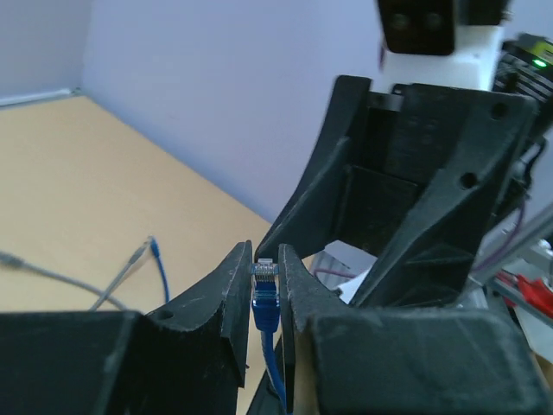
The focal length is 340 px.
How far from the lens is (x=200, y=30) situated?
710mm

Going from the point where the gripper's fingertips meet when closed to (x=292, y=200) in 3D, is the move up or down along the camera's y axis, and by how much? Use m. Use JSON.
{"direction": "up", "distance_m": 0.023}

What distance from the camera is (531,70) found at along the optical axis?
0.653ft

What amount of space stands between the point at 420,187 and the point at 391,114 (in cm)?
4.4

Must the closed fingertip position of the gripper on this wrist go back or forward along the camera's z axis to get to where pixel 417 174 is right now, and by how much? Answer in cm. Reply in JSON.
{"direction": "forward", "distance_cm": 3.3}

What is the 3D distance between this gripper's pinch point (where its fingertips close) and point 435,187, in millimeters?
82

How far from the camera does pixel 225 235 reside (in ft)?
2.384

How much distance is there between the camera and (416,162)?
183mm

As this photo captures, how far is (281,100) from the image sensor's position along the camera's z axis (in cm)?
71.7

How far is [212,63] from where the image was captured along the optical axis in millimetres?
731

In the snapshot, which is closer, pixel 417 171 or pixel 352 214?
pixel 417 171

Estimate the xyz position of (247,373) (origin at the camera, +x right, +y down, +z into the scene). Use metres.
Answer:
(-0.048, 0.249, 0.518)

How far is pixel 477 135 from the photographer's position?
6.00 inches

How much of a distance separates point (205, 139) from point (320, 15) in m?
0.372

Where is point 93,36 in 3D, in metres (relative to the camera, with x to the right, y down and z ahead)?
(-0.441, -0.418, 0.797)

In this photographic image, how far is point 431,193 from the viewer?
0.496 ft

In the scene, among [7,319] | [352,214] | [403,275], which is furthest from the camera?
[352,214]

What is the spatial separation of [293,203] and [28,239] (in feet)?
1.667

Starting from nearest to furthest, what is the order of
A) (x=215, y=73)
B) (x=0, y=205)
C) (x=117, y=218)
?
(x=0, y=205)
(x=117, y=218)
(x=215, y=73)

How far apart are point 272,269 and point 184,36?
0.739 m

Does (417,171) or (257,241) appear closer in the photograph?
(417,171)

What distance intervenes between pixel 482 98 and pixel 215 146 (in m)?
0.714

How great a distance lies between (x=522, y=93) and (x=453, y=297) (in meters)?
0.134

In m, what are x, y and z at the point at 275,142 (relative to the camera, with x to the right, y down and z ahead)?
(-0.008, -0.158, 0.762)

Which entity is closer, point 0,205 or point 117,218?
point 0,205

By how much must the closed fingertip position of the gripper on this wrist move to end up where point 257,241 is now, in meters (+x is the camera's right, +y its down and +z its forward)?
(-0.043, 0.050, 0.614)

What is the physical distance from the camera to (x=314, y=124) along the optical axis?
2.354 feet
